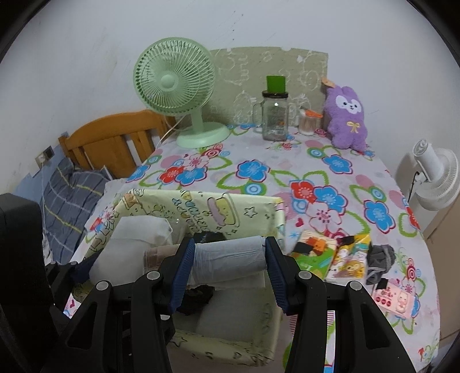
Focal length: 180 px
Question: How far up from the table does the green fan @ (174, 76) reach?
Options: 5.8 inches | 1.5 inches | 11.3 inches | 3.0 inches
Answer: 11.3 inches

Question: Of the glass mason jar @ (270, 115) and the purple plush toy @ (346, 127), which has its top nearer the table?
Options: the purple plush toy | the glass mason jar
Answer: the glass mason jar

